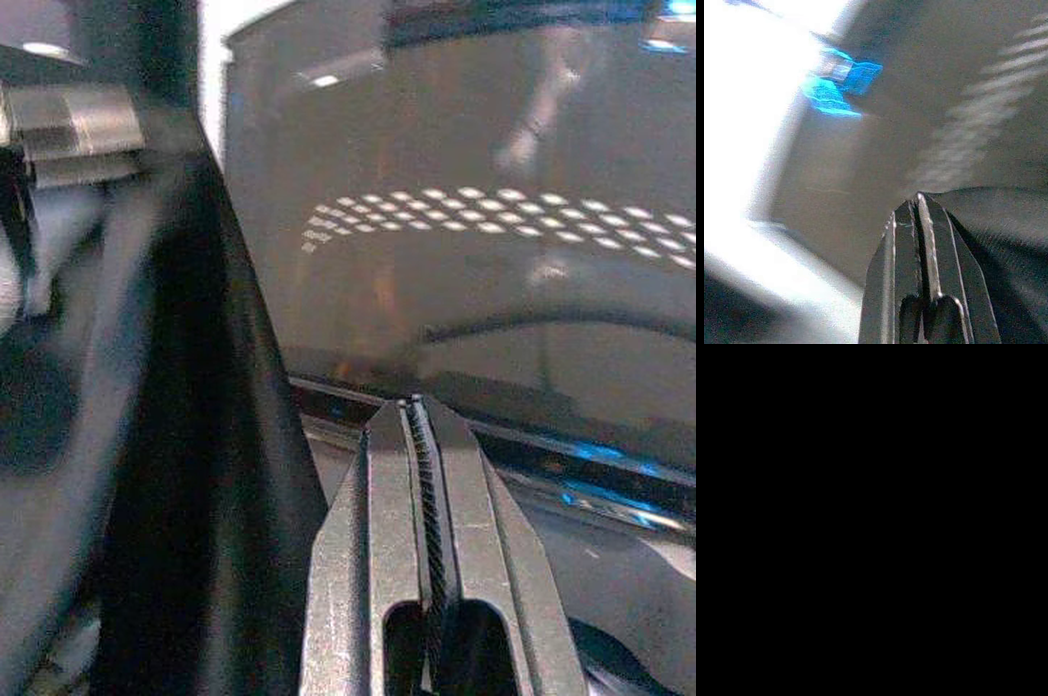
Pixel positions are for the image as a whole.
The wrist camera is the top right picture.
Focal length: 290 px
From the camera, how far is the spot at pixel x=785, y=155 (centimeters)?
27.7 cm.
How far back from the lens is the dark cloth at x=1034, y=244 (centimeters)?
8.9 cm.
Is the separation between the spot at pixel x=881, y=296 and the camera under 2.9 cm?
No.
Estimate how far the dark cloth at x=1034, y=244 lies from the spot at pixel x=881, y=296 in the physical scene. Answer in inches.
2.1 in.
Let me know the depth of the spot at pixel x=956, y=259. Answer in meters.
0.073 m.
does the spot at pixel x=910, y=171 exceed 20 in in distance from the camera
No.
